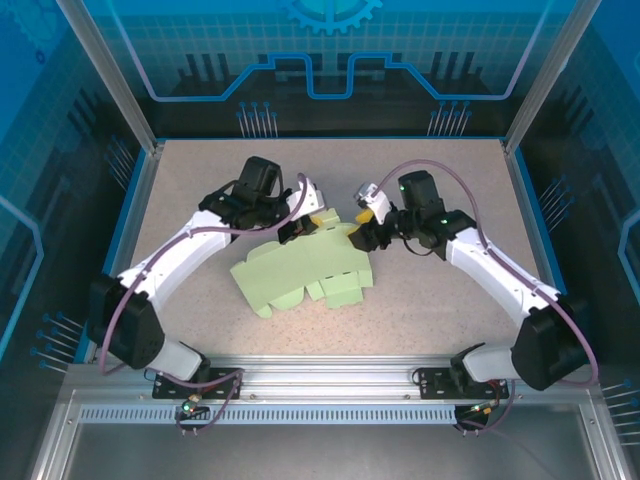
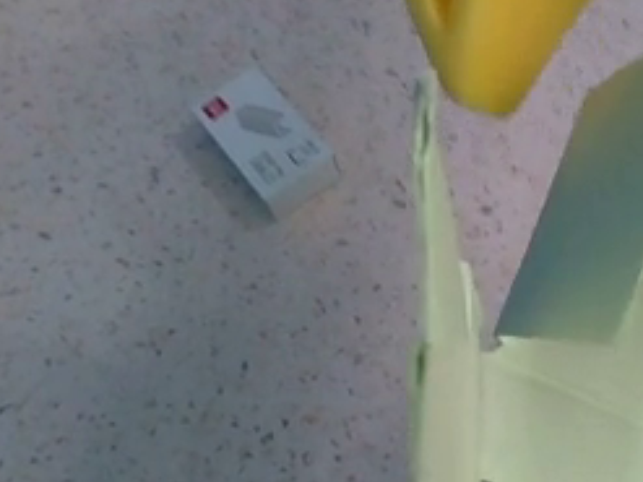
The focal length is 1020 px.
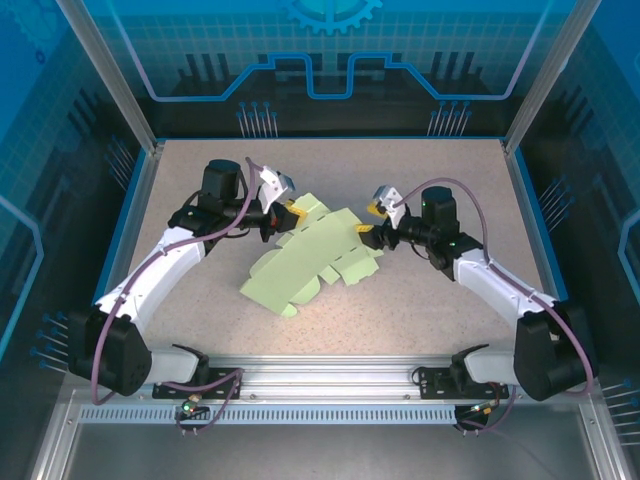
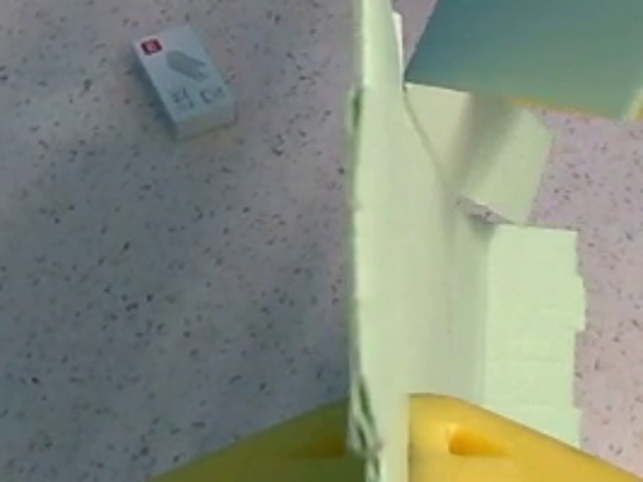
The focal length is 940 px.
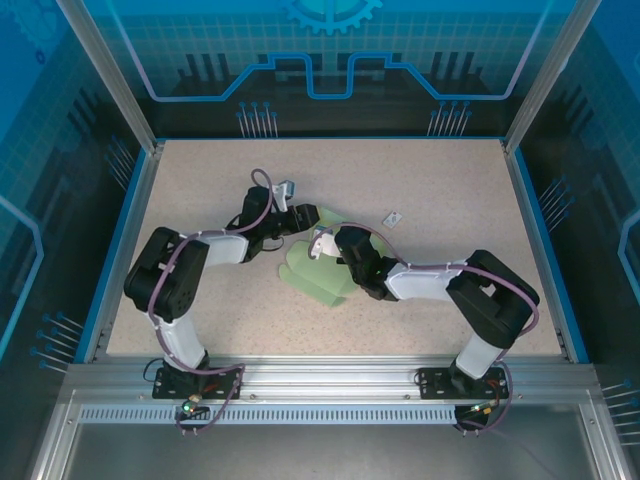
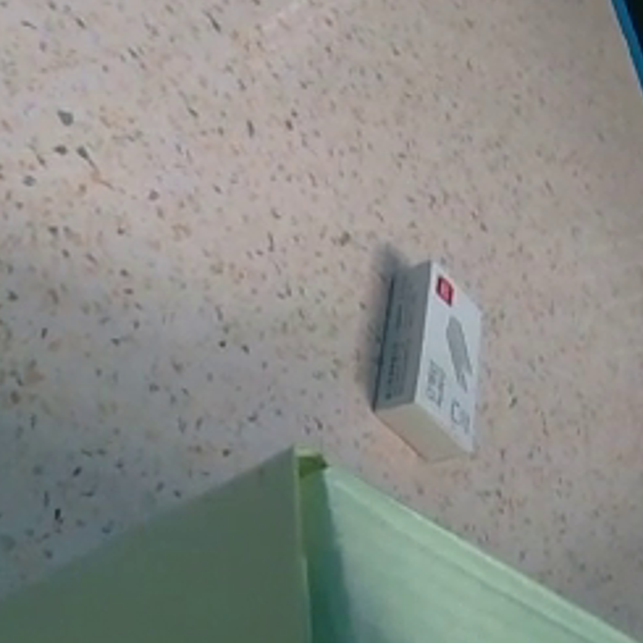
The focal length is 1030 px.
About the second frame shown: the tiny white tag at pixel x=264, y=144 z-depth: 367mm.
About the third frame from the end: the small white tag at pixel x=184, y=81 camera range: 433mm.
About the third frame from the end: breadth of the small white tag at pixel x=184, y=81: 31mm.
